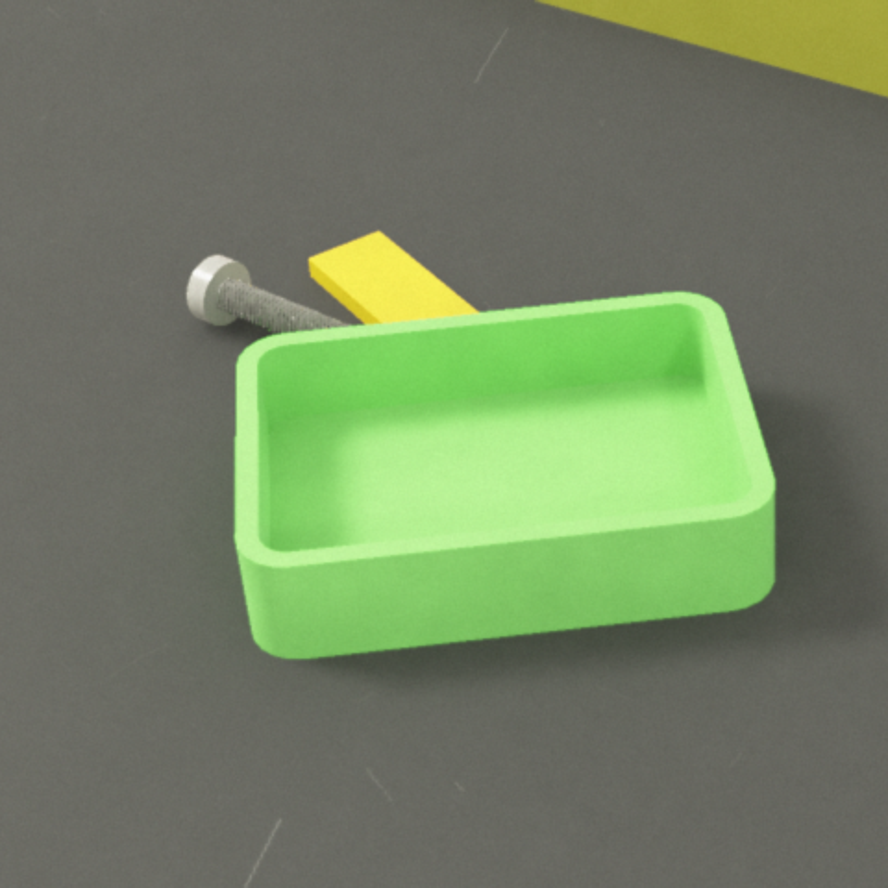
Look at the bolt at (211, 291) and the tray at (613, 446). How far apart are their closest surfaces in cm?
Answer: 1.3
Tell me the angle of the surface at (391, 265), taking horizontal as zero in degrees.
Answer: 0
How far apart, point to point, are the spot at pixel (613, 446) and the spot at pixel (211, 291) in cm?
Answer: 13.1
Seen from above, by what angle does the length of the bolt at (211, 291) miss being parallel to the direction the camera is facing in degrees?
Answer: 47
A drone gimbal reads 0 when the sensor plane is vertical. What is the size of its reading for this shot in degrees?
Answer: 37
